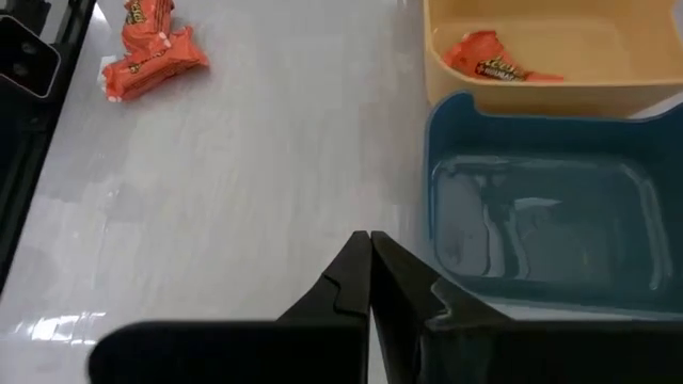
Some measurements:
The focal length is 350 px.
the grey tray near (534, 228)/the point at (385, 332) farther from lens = grey tray near (534, 228)
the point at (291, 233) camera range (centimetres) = 22
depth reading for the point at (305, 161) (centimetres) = 23
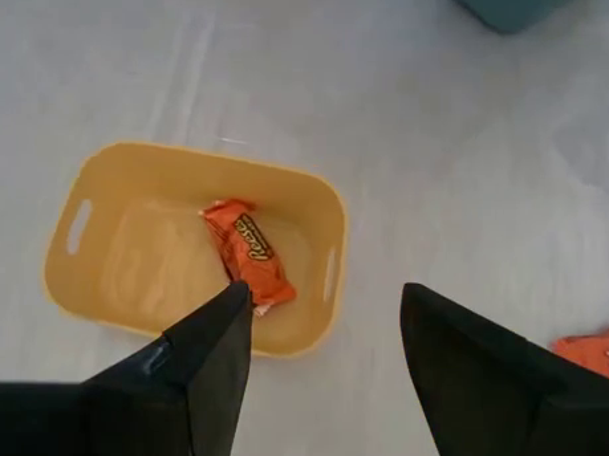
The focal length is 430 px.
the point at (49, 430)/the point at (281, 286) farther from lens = point at (281, 286)
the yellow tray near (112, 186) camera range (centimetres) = 26
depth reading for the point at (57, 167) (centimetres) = 30
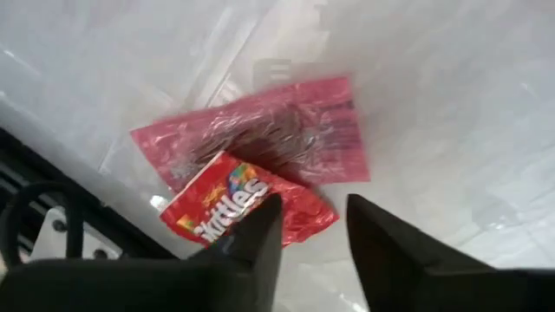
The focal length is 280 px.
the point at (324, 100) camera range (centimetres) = 13
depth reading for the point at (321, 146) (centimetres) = 13
